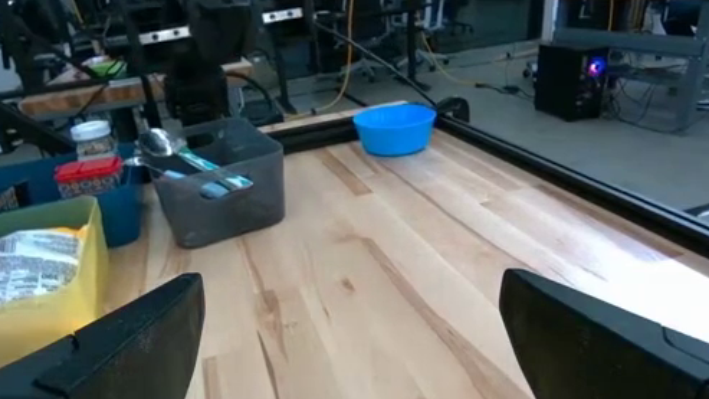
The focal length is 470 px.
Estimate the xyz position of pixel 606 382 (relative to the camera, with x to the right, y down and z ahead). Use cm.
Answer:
(4.3, 3.2, 8.3)

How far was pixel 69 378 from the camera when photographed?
0.190ft

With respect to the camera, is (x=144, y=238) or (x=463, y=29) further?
(x=463, y=29)

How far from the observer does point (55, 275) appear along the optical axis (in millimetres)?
316

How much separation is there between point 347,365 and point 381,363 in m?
0.02

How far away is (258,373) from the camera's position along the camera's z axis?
12.28 inches

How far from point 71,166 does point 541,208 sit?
51.0cm

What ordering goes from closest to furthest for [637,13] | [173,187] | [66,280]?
[66,280]
[173,187]
[637,13]

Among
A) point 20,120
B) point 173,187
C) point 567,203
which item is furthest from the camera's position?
point 20,120

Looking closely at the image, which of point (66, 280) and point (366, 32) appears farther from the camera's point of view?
point (366, 32)

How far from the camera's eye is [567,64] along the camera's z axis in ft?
10.49

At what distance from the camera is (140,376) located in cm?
7.2

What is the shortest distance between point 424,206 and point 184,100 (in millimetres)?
344

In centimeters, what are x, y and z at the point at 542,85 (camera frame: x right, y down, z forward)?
(131.4, -79.5, 341.9)

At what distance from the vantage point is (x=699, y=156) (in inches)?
104.90

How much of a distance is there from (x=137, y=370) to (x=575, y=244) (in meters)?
0.43

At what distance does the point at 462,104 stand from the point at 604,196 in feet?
1.13

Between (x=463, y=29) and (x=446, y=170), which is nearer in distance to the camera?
(x=446, y=170)

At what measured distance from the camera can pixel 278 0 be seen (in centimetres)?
48.8

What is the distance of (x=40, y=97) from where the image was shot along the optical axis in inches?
59.00

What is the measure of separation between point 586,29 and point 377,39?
5.671 feet

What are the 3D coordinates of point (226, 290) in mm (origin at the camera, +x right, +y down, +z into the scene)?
(-113, 80, 404)

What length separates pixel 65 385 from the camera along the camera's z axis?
0.06 m
